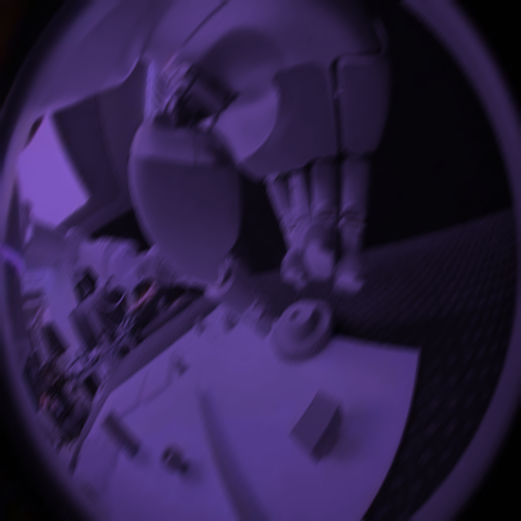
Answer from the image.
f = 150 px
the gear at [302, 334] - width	59 mm
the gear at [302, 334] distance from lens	115 mm
